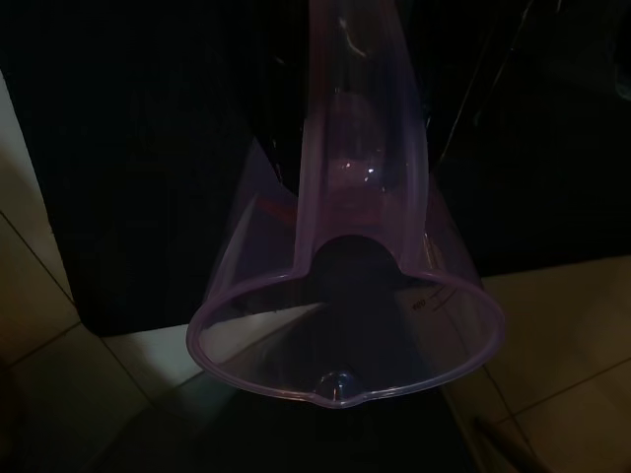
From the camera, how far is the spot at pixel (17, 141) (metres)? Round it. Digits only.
0.61
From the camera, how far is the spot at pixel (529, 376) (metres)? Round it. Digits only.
0.77
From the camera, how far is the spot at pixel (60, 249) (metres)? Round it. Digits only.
0.65
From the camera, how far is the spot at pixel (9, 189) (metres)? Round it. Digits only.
0.63
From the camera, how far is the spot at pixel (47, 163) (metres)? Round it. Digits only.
0.62
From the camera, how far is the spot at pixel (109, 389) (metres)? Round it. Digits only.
0.76
